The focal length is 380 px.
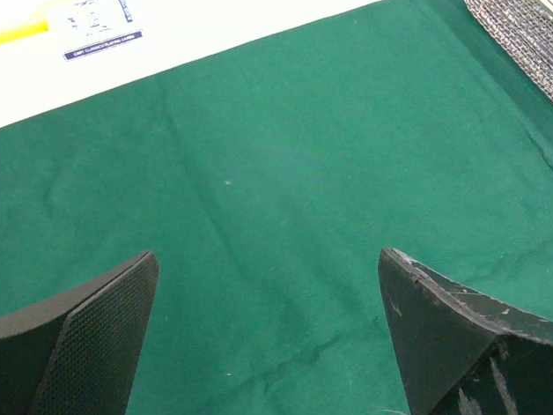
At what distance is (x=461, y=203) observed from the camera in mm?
337

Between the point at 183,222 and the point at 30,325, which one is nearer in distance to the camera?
the point at 30,325

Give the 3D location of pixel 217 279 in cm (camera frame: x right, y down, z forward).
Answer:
(-4.8, 5.8, 30.4)

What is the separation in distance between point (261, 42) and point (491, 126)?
0.247m

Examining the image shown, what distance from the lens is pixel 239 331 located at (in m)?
0.288

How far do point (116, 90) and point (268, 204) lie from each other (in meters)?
0.196

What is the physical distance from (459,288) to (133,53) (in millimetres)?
400

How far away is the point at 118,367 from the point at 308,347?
0.652 feet

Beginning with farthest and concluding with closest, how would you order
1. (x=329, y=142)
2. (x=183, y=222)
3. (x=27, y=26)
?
(x=27, y=26) → (x=329, y=142) → (x=183, y=222)

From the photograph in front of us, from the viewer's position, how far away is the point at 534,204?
339mm

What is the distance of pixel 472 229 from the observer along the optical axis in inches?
12.90

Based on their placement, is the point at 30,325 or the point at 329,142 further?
the point at 329,142

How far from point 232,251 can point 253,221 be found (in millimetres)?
31

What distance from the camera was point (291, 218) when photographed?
327 millimetres

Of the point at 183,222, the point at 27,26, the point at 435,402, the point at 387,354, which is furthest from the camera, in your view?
the point at 27,26

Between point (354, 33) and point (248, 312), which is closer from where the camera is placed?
point (248, 312)

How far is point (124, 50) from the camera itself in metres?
0.397

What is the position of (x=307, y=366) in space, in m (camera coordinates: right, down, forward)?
(0.023, 0.117, 0.280)

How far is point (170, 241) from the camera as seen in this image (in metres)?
0.315

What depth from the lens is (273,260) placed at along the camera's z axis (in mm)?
311

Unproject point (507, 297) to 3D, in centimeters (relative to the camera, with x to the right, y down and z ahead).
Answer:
(18.4, 7.2, 30.5)

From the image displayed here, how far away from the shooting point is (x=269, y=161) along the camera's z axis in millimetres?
348

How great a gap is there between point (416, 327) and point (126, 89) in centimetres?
36.2
